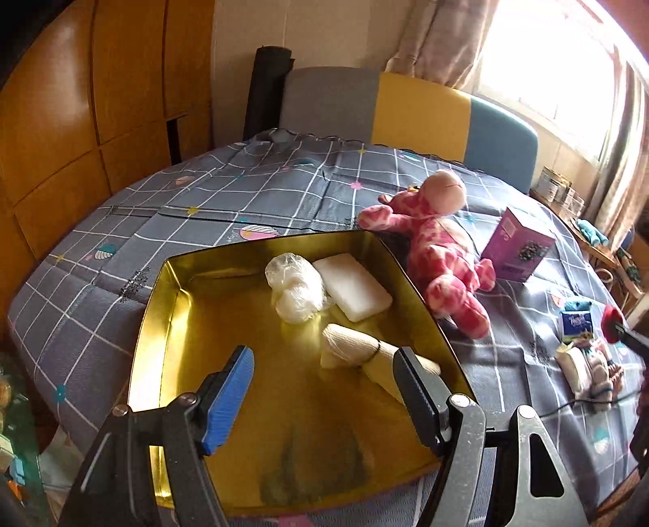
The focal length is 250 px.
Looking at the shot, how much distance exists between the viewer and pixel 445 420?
65mm

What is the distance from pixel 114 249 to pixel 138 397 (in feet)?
1.16

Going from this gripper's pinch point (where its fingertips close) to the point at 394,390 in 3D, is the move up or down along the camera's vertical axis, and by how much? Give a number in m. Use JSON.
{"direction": "down", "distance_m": 0.062}

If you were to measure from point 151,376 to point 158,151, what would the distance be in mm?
1032

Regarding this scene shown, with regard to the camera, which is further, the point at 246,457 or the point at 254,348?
the point at 254,348

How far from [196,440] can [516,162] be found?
1.21 meters

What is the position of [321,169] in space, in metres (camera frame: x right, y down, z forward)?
(-0.002, -0.293, 0.598)

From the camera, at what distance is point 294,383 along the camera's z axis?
0.22m

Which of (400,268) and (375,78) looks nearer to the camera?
(400,268)

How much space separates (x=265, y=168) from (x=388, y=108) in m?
0.55

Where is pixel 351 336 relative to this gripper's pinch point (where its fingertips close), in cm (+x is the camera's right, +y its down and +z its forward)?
(2.4, 1.0, 7.3)

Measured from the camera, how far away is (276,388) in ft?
0.71

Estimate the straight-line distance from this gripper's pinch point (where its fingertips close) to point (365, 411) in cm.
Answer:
11.7

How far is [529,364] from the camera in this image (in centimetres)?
23.5

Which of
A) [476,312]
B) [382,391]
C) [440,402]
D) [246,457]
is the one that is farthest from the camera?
[476,312]

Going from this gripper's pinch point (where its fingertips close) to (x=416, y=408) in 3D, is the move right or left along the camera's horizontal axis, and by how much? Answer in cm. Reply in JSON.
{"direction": "right", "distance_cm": 3.6}

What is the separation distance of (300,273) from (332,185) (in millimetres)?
356

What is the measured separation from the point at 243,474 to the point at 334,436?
8.7cm

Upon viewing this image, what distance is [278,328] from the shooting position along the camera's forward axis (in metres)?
0.27

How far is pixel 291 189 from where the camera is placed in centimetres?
50.0

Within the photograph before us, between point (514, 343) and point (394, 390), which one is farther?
point (514, 343)

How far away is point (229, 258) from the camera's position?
0.989 feet

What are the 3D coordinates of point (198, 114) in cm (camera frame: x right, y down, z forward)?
(-63.1, -85.8, 93.4)

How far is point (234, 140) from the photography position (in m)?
1.15

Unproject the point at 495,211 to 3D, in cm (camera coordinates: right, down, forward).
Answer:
(48.8, -20.3, 55.7)

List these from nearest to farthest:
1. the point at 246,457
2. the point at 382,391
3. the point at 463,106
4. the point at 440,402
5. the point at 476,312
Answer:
the point at 440,402
the point at 246,457
the point at 382,391
the point at 476,312
the point at 463,106

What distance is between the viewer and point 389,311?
28.2 cm
